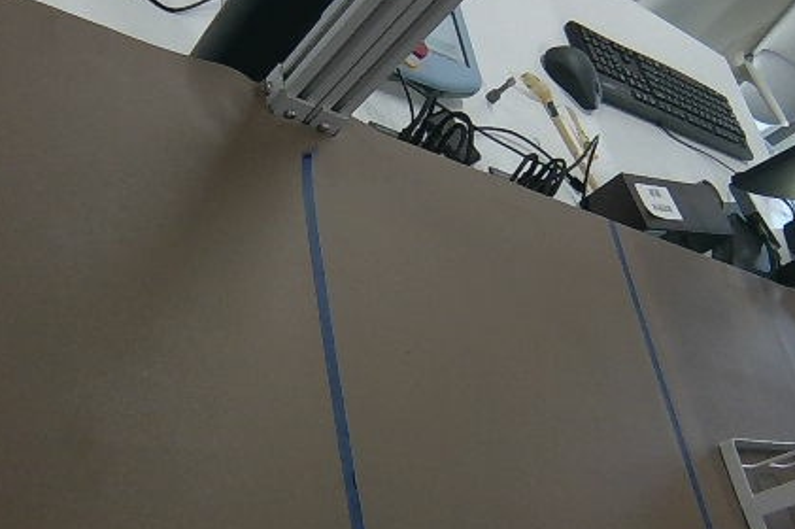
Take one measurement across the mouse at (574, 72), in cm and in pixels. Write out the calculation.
True size ≈ 10.0 cm
Edge pixels: (551, 49), (601, 98)
Apparent size = √((601 − 551)² + (98 − 49)²) = 70 px
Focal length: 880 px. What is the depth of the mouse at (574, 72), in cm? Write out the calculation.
Depth = focal length × true size ÷ apparent size = 880 × 10.0 ÷ 70 = 125.7 cm
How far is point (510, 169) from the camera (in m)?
1.07
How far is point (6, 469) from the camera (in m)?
0.43
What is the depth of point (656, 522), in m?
0.73
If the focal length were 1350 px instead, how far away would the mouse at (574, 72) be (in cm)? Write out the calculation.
Depth = focal length × true size ÷ apparent size = 1350 × 10.0 ÷ 70 = 192.9 cm
